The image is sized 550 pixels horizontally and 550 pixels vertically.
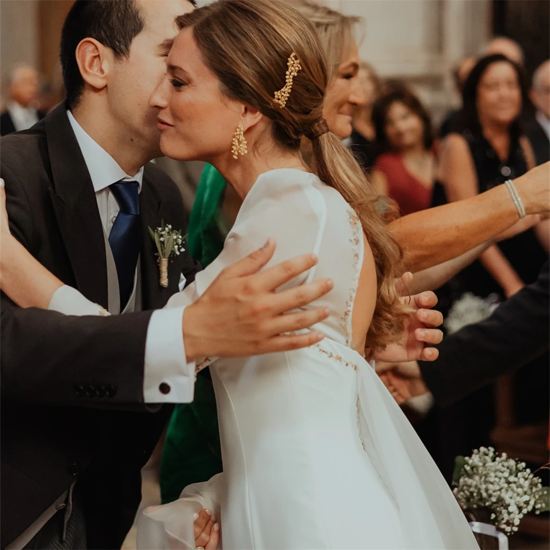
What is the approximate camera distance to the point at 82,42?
232 cm

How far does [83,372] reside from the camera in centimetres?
167

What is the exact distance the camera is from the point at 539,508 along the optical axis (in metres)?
2.53

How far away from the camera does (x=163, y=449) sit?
2756 mm

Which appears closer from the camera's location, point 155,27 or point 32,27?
point 155,27

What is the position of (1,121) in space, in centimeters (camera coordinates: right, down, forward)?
(-271, -152, 820)

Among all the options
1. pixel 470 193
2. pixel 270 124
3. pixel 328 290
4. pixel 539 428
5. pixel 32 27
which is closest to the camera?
pixel 328 290

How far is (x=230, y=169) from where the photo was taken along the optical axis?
78.9 inches

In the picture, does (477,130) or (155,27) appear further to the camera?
(477,130)

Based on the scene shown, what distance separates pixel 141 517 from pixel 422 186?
401 centimetres

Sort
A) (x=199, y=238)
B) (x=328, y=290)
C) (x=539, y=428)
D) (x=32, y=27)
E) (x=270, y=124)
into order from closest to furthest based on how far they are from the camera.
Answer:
(x=328, y=290)
(x=270, y=124)
(x=199, y=238)
(x=539, y=428)
(x=32, y=27)

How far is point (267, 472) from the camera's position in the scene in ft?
5.98

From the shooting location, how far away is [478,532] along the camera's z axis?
8.01ft

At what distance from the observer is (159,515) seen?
1.92 m

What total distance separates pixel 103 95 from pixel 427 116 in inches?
163

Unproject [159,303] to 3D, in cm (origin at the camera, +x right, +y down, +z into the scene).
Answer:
(-33, 8, 234)

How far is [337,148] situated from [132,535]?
106 inches

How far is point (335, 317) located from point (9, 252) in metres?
0.74

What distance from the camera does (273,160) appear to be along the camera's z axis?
1.97 metres

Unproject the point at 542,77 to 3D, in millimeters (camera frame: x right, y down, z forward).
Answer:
(1924, -1422, 5953)

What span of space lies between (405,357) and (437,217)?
0.50m

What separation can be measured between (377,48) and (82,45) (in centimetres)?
680

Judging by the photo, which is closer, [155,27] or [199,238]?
[155,27]
